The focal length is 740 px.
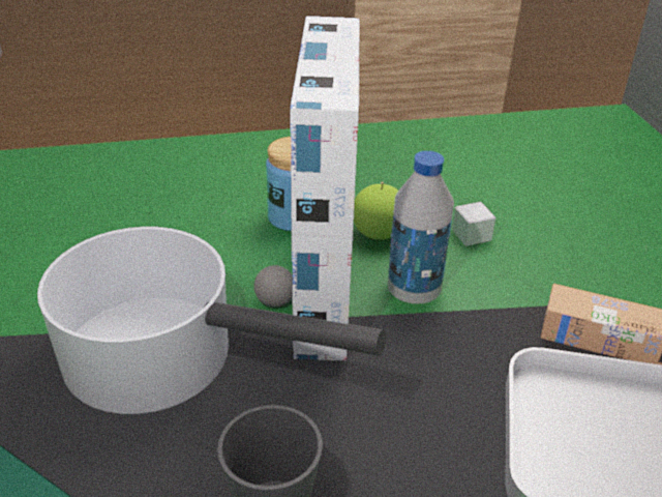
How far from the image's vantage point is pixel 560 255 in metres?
0.910

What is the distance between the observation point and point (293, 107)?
1.932 feet

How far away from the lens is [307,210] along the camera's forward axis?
0.646 meters

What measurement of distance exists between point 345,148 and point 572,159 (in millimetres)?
609

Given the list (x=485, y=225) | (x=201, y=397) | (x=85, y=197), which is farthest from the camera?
(x=85, y=197)

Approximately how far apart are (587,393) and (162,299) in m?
0.456

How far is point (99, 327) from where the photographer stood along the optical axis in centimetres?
78.2

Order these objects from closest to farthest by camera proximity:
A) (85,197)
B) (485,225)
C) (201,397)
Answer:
(201,397) < (485,225) < (85,197)

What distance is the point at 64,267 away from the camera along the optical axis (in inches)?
28.94

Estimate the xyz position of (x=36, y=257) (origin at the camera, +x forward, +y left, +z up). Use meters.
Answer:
(0.884, 0.348, -0.010)

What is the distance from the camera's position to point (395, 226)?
2.599 ft

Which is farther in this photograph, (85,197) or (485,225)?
(85,197)

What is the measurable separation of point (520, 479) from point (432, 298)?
0.813 feet

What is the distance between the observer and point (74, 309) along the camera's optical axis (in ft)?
2.510

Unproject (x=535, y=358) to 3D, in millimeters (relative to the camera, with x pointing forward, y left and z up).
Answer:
(744, -207, -112)

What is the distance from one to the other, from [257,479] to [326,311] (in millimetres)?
171

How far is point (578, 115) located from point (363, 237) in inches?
20.42

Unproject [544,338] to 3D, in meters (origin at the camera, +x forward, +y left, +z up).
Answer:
(0.785, -0.229, -0.096)

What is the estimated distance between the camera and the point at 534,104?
2717 mm

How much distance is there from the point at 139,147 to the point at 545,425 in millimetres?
710

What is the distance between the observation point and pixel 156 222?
3.109ft

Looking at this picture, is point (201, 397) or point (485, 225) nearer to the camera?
point (201, 397)
